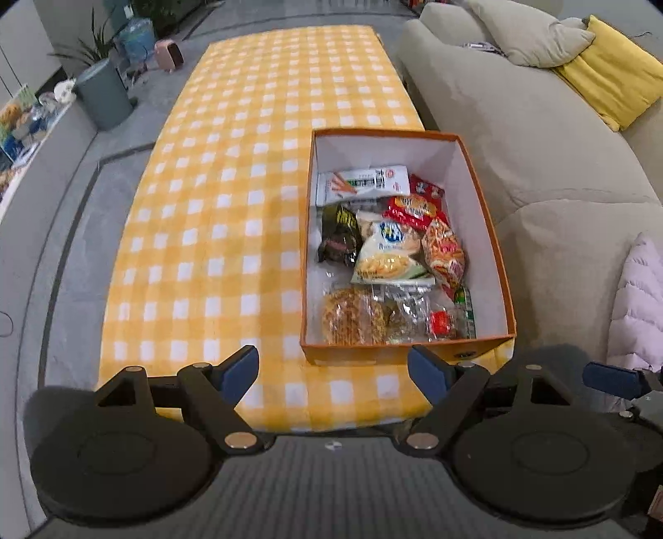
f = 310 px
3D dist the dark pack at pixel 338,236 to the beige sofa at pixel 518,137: 0.517 metres
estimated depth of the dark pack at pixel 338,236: 0.409 metres
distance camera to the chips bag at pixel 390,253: 0.382 metres
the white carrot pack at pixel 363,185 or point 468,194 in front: Point 468,194
